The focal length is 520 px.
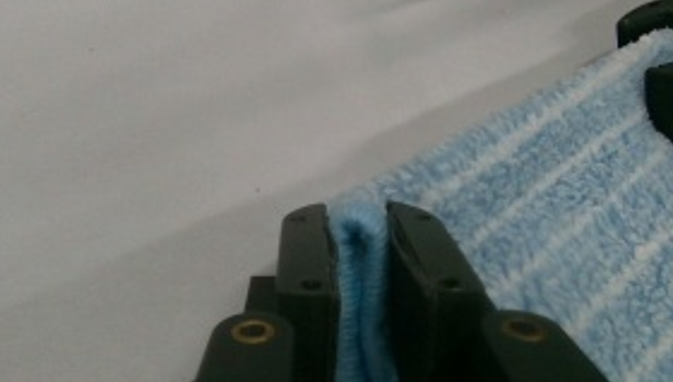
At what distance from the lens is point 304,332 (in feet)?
0.236

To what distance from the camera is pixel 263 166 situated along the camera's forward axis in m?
0.125

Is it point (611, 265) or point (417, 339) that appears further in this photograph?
point (611, 265)

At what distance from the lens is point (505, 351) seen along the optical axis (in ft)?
0.210

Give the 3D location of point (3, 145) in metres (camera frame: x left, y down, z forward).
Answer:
(0.072, -0.010, 0.108)

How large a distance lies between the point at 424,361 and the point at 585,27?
160 mm

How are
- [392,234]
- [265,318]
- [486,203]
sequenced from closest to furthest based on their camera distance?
[265,318] → [392,234] → [486,203]

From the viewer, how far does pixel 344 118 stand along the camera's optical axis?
0.140m

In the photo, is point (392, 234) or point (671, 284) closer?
point (392, 234)

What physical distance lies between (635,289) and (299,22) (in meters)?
0.108

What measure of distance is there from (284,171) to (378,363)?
0.055 meters

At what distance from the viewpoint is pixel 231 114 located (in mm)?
130

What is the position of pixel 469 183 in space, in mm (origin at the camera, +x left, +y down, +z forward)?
(-29, -1, 116)

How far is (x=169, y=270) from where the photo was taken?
0.349 ft

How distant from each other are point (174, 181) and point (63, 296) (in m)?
0.034

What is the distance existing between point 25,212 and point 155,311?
0.034 metres

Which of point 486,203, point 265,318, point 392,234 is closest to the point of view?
point 265,318

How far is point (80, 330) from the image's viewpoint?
96 mm

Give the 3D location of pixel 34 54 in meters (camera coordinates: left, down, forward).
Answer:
(0.072, -0.033, 0.121)

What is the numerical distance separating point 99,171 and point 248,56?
2.01 inches

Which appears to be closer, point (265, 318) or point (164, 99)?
point (265, 318)

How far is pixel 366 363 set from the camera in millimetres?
89

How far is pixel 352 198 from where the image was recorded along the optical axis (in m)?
0.108
